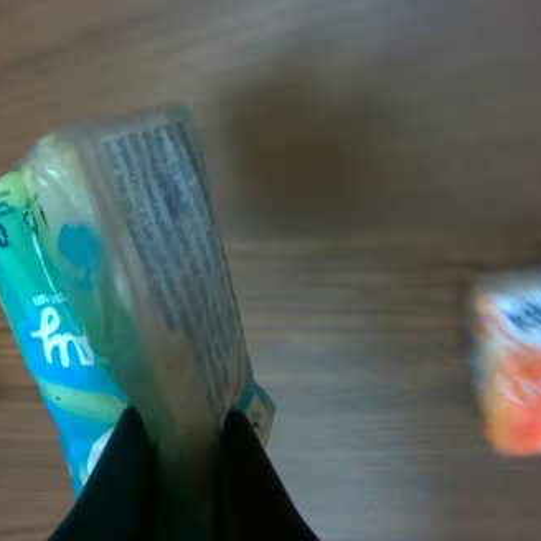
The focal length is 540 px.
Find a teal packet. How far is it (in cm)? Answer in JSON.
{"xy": [91, 228], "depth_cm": 7.5}
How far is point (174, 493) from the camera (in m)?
0.079
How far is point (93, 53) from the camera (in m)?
0.249
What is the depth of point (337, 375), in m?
0.262
